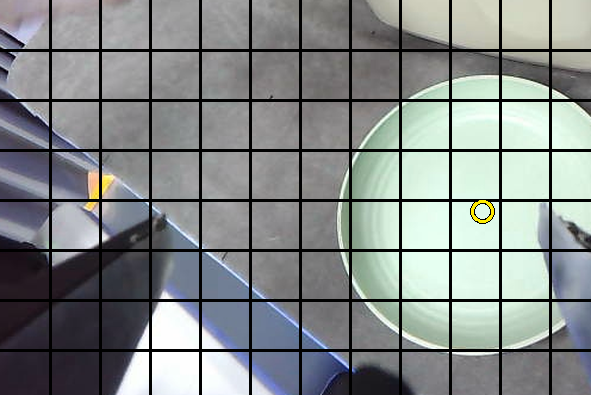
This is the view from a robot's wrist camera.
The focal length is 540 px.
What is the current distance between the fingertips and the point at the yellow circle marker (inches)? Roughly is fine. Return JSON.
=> {"value_in": 11}
